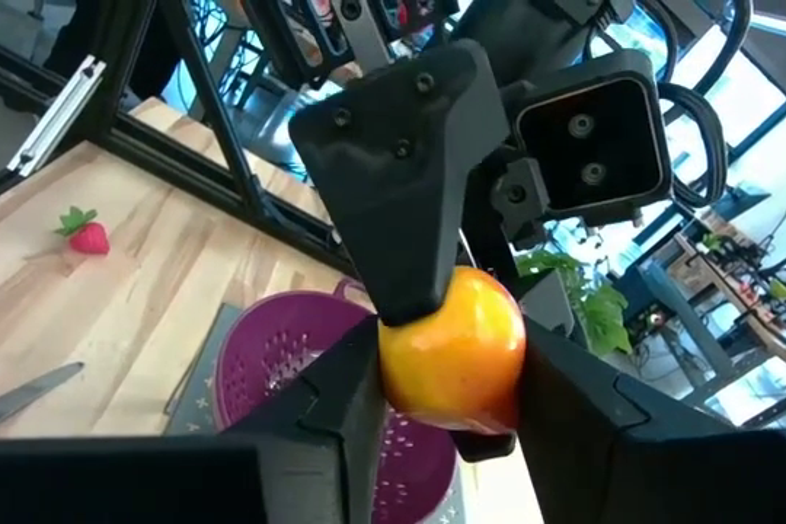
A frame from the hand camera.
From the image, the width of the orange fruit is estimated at 2.7 centimeters.
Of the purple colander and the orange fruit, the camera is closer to the orange fruit.
